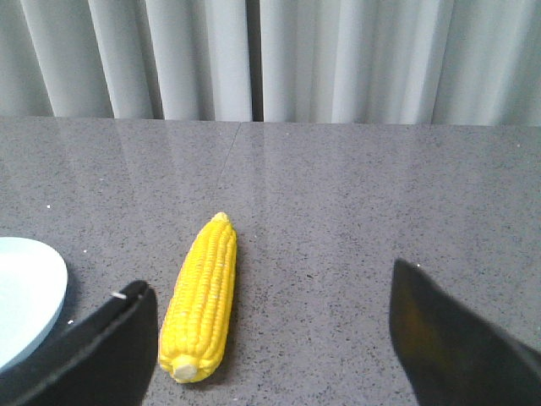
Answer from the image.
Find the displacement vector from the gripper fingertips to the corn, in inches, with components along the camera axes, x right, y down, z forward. -2.1, 2.3, 7.0
